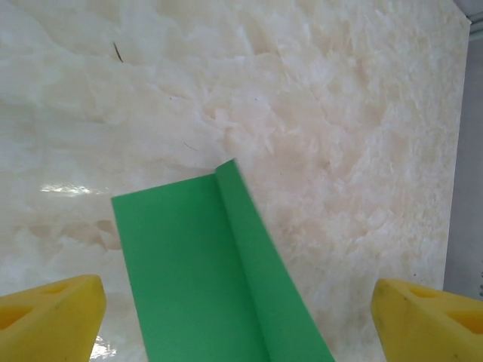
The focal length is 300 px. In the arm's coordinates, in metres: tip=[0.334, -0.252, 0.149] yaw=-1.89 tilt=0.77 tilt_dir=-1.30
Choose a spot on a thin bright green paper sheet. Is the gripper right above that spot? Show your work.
Thin bright green paper sheet: at (216, 298)
Going straight down, the gripper lands at: (112, 225)
Offset right in the image ≈ 0.081 m
Offset up in the image ≈ -0.069 m
Image right, in the arm's axes = (cos(yaw), sin(yaw)) = (cos(-1.89), sin(-1.89)) = (-0.314, -0.949)
Image up, in the arm's axes = (-sin(yaw), cos(yaw)) = (0.949, -0.314)
Move = offset right × image right + offset up × image up = 0.081 × (-0.314, -0.949) + (-0.069) × (0.949, -0.314) = (-0.091, -0.055) m
New position = tip + move = (0.334, -0.252) + (-0.091, -0.055) = (0.243, -0.307) m
Length of the move = √((-0.091)² + (-0.055)²) = 0.106 m
Lined up (within 0.02 m)? 0.106 ≥ 0.02, so no
